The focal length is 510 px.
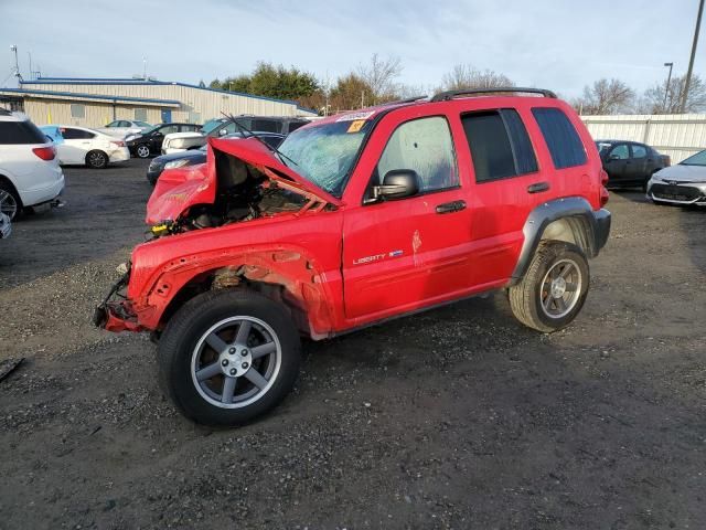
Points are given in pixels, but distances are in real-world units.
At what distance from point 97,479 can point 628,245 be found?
8235mm

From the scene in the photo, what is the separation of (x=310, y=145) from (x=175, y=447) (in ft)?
7.93

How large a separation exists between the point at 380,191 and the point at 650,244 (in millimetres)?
6956

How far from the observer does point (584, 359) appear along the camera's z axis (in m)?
4.07

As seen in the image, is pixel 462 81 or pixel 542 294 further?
pixel 462 81

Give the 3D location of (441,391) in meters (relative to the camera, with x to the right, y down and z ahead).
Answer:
(0.62, 0.88, 3.58)

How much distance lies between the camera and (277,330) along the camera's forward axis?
315cm

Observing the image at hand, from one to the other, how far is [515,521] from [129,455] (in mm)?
2078

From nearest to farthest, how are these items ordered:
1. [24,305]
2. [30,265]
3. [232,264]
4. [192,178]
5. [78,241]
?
[232,264] → [192,178] → [24,305] → [30,265] → [78,241]

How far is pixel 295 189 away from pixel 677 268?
5.99 metres

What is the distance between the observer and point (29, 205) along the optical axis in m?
9.02

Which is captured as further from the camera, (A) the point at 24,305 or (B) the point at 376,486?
(A) the point at 24,305

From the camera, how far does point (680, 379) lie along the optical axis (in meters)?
3.76

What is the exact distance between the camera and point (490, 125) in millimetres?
4023

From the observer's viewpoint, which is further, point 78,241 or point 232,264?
point 78,241

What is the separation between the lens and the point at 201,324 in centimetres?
293

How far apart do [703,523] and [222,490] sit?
7.50ft

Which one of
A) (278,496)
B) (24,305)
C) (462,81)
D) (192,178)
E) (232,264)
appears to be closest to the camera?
(278,496)

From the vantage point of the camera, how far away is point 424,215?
11.6 ft

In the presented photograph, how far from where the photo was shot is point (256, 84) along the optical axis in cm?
5197

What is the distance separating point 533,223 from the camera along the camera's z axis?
162 inches

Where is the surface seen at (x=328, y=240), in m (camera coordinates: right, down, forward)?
(-0.16, -0.16, 3.24)

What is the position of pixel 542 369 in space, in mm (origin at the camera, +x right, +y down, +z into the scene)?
(1435, 791, 3902)
